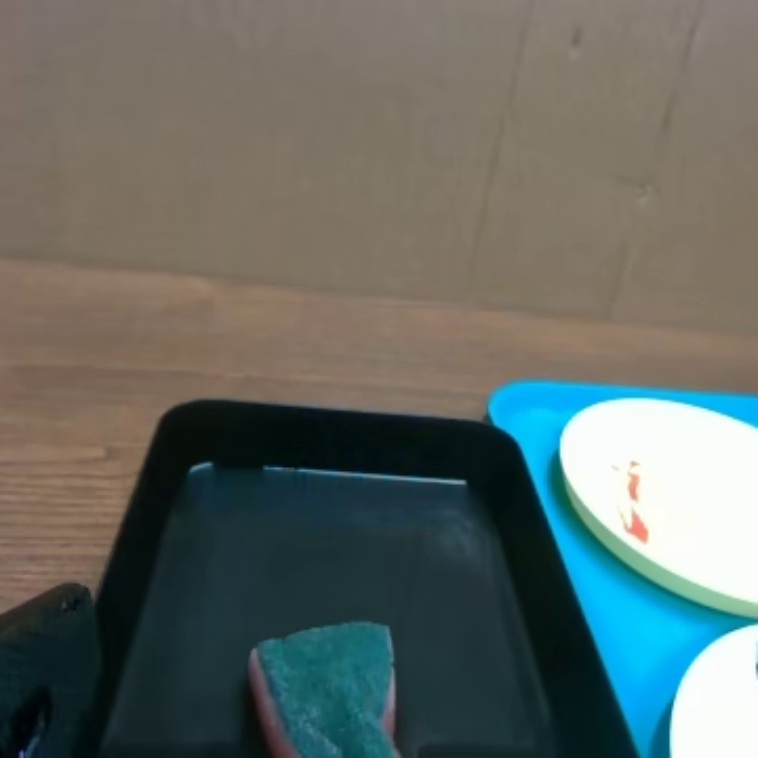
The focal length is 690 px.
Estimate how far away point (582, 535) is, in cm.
37.8
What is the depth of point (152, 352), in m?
0.468
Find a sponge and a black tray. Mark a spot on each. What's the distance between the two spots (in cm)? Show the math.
Sponge: at (318, 672), depth ≈ 24.6 cm
Black tray: at (318, 516), depth ≈ 35.2 cm
Difference in the image plane ≈ 3.9 cm
Depth difference = 35.2 − 24.6 = 10.6 cm
Straight-line distance = √(difference in the image plane² + depth difference²) = √(3.9² + 10.6²) = 11.3 cm
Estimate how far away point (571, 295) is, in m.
0.653
